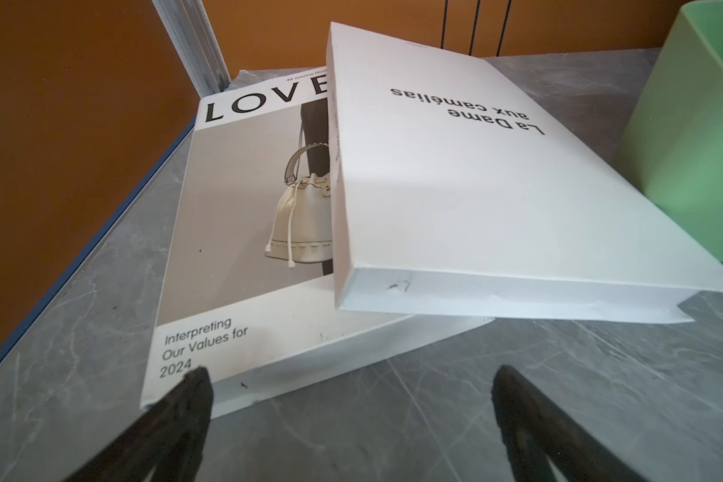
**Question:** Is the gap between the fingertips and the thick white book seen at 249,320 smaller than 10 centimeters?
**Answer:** Yes

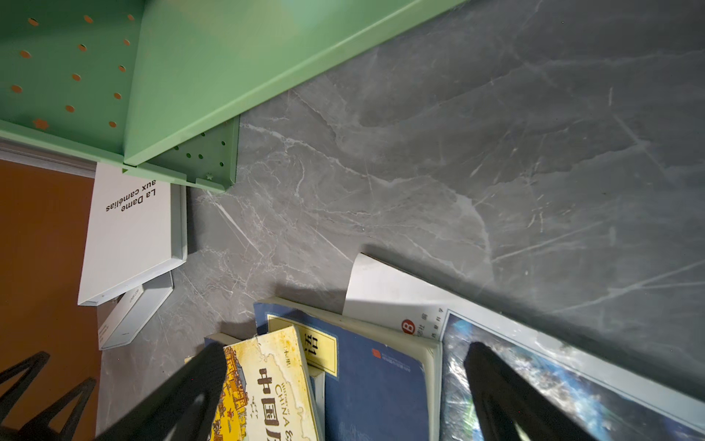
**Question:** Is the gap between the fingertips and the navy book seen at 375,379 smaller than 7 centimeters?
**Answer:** No

